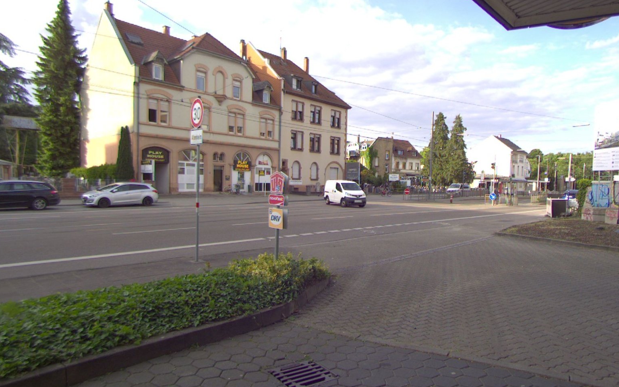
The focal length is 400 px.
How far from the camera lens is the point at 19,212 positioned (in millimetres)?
18009

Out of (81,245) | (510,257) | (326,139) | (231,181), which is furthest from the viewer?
(326,139)

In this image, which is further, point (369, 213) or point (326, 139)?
point (326, 139)

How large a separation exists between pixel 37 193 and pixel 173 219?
11.1 meters

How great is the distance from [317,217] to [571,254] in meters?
11.1

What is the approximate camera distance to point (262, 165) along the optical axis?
143 feet

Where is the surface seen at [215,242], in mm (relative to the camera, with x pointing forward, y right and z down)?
(11319, -2639, 1331)

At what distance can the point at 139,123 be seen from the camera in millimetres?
33748

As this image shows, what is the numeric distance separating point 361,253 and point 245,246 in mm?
2961

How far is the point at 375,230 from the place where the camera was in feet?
47.8

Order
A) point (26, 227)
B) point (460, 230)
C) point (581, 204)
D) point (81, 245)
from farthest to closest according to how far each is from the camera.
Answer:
point (581, 204)
point (460, 230)
point (26, 227)
point (81, 245)

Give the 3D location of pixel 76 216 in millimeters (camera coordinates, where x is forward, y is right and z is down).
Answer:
(16341, -9309, 892)

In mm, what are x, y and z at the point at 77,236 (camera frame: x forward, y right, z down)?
(11394, -6470, 1158)

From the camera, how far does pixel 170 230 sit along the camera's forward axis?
1312 cm

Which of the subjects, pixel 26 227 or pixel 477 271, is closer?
pixel 477 271

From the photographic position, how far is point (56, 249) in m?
9.72

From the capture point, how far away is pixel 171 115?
117 ft

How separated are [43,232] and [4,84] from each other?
71.2 metres

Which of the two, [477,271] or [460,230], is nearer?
[477,271]

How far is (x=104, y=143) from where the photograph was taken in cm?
3719

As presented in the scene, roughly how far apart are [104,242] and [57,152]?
120ft

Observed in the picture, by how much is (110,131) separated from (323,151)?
24306mm

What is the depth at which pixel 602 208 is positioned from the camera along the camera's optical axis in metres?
16.9
